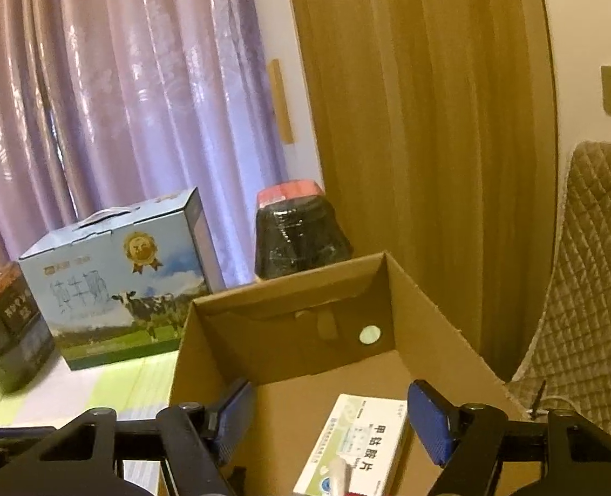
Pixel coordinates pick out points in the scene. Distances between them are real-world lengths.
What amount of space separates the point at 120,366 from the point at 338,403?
35.7cm

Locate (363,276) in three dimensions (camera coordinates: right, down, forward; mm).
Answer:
(60, 30, 419)

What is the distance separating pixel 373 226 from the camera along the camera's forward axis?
712 millimetres

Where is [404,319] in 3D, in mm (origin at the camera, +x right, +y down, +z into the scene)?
(102, 73, 403)

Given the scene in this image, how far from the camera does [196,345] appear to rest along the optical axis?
375 mm

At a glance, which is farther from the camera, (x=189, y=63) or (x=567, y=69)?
(x=189, y=63)

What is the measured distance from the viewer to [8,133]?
3.955ft

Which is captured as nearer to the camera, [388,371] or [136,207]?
[388,371]

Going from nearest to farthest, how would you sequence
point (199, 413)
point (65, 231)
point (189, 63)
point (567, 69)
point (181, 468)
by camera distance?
1. point (181, 468)
2. point (199, 413)
3. point (65, 231)
4. point (567, 69)
5. point (189, 63)

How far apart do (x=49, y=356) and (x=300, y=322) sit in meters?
0.497

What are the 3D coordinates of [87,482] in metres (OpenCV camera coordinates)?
(-0.038, 0.039, 0.053)

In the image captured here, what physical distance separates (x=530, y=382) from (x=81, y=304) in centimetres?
87.7

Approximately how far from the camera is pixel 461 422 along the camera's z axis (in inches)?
3.56

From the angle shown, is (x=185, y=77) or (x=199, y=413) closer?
(x=199, y=413)

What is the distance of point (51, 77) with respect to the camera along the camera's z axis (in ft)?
3.850

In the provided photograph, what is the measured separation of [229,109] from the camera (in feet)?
4.366

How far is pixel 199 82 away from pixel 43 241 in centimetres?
95.8

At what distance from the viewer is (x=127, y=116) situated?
51.82 inches

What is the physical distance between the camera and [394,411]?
34.3 centimetres

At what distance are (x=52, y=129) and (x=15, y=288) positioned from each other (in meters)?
0.974

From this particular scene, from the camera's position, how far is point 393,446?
0.308m

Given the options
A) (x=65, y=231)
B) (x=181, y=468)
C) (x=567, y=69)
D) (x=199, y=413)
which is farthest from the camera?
(x=567, y=69)

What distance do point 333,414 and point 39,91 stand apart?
1.501 m
